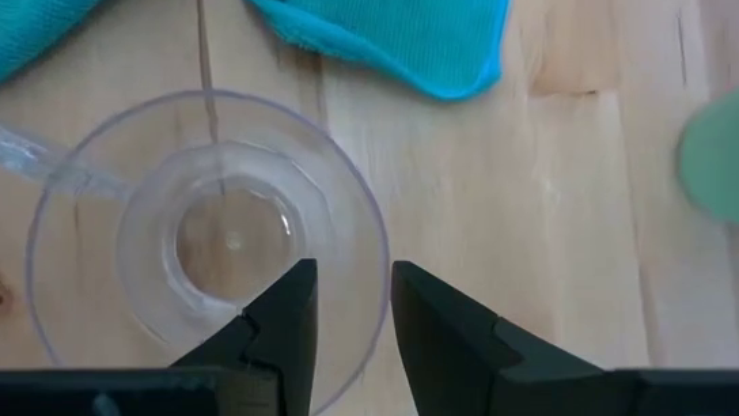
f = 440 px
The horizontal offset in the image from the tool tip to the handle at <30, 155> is 5.0 inches left.
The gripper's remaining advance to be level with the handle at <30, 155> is 3.0 inches.
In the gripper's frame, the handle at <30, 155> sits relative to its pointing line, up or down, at 0.5 inches up.
